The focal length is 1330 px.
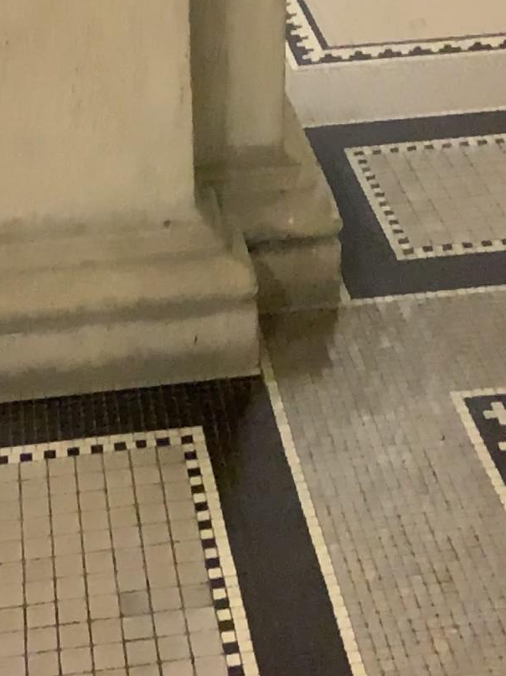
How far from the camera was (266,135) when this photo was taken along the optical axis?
2.37 metres

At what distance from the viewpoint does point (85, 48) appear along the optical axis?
80.4 inches

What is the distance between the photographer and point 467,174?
2949mm

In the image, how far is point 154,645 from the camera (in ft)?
6.07

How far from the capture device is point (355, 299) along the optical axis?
8.29 feet

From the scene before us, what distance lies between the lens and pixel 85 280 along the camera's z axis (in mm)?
2220

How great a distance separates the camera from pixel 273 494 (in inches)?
82.4

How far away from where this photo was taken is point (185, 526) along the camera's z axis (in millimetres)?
2042

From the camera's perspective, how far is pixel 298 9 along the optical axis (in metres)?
3.66
